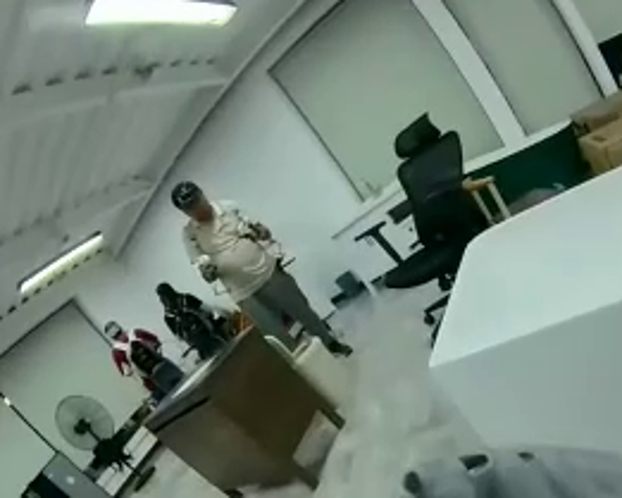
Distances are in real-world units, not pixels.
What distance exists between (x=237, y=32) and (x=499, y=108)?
2461 millimetres

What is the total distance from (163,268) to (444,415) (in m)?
4.783

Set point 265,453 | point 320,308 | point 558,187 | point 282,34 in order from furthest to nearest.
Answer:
1. point 320,308
2. point 282,34
3. point 558,187
4. point 265,453

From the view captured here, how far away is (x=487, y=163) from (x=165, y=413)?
2.698 metres

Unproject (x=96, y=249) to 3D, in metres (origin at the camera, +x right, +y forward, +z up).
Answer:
(-3.226, 5.375, 0.123)

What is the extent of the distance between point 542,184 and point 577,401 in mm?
2335

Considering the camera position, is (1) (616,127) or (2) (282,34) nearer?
(1) (616,127)

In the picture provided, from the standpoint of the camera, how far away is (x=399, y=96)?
130.59 inches

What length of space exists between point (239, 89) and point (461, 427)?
3852 mm

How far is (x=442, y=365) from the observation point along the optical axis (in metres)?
0.676

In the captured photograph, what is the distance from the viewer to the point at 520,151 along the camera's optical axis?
241.5 cm

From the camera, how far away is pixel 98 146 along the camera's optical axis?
3.402 metres

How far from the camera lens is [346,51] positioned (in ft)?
11.119

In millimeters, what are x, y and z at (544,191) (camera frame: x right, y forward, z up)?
(1183, 1668, 359)

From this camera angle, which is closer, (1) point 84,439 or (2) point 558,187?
(2) point 558,187

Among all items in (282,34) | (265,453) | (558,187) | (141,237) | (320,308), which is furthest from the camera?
(141,237)

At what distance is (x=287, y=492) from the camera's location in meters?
1.591

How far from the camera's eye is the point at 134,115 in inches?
134.64

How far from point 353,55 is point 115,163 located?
2.638 m

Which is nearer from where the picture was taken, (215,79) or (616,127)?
(616,127)

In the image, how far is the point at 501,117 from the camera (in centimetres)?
290.7

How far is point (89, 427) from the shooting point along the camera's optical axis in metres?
3.797

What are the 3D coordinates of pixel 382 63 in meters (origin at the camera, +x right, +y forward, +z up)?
(0.588, 3.285, 1.736)
